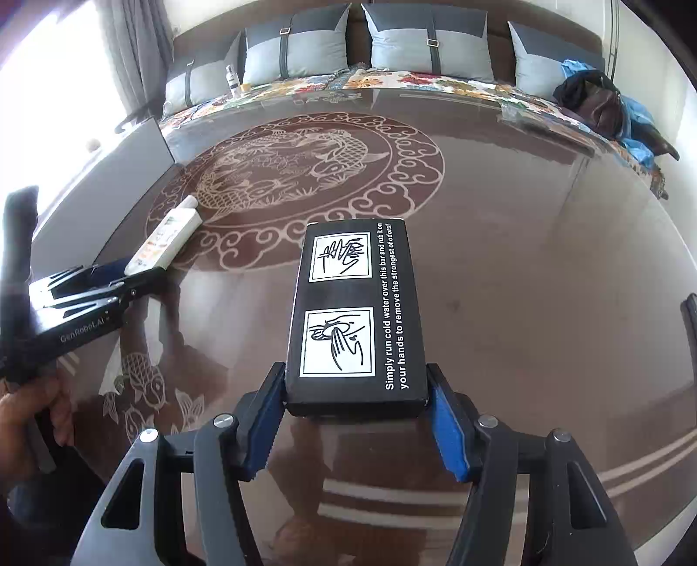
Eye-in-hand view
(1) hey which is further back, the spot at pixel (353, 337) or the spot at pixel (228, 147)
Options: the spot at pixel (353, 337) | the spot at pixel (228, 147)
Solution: the spot at pixel (228, 147)
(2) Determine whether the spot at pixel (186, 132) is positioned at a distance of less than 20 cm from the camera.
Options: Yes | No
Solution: No
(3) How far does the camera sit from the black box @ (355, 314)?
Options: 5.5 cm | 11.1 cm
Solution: 11.1 cm
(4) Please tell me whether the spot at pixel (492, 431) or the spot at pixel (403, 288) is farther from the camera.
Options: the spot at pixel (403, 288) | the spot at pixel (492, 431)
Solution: the spot at pixel (403, 288)
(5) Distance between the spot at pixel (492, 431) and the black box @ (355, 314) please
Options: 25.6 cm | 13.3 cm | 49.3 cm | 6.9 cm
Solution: 6.9 cm
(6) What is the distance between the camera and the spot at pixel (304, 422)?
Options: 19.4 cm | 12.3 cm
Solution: 12.3 cm
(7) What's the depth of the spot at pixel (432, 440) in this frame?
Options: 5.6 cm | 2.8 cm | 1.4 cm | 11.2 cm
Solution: 11.2 cm
